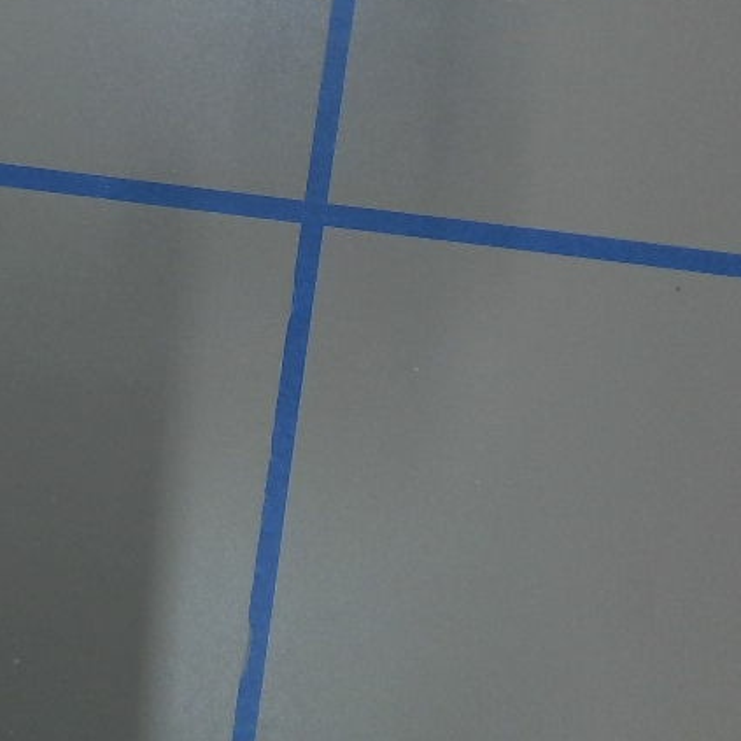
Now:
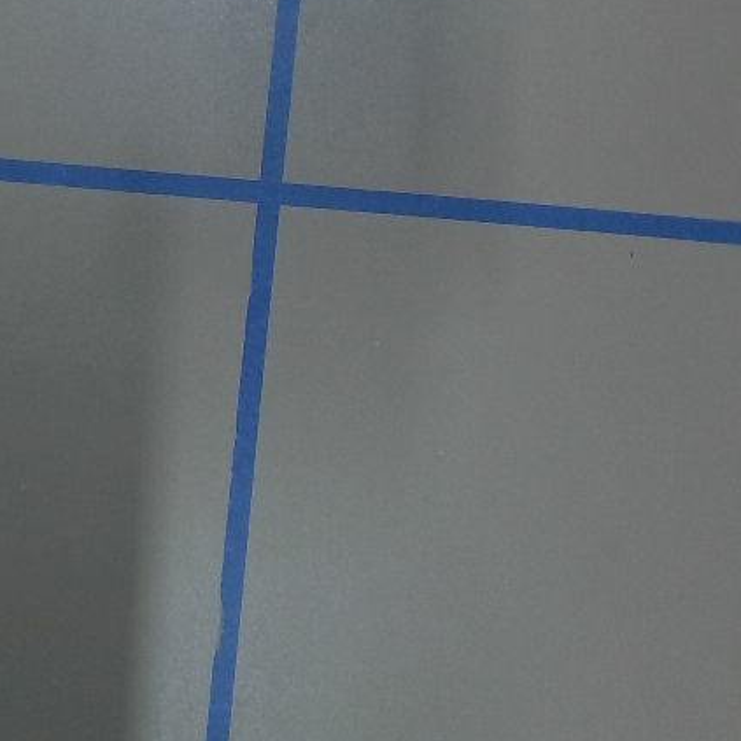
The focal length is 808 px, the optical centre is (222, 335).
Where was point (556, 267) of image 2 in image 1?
[600, 299]
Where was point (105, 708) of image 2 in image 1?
[129, 726]
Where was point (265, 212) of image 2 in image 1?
[308, 233]
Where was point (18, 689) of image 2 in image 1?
[41, 703]
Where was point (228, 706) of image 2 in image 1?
[252, 729]
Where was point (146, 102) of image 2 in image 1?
[192, 117]
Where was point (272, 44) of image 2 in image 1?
[322, 64]
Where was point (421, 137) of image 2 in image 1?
[469, 163]
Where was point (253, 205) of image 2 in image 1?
[296, 225]
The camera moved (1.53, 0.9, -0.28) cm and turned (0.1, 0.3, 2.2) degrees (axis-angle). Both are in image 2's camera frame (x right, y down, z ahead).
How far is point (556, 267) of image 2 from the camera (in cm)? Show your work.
Same point in image 1: (600, 299)
Lens distortion: small
Without the rotation = (600, 299) rotated by (-0.1, -0.3, -2.2) degrees = (593, 286)
Shift in x = 593 − 556 = 37 px
Pixels from centre = 593 − 222 = 371 px
Depth = (focal length × move right − pixels from centre × move ahead) / shift = (808 × 1.53 − 371 × (-0.28)) / 37 = (1236.24 − (-103.88)) / 37 = 1340.12 / 37 = 36.2 cm
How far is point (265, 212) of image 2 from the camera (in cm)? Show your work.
Same point in image 1: (308, 233)
Lens distortion: small
Without the rotation = (308, 233) rotated by (-0.1, -0.3, -2.2) degrees = (300, 231)
Shift in x = 300 − 265 = 35 px
Pixels from centre = 300 − 222 = 78 px
Depth = (focal length × move right − pixels from centre × move ahead) / shift = (808 × 1.53 − 78 × (-0.28)) / 35 = (1236.24 − (-21.84)) / 35 = 1258.08 / 35 = 35.9 cm
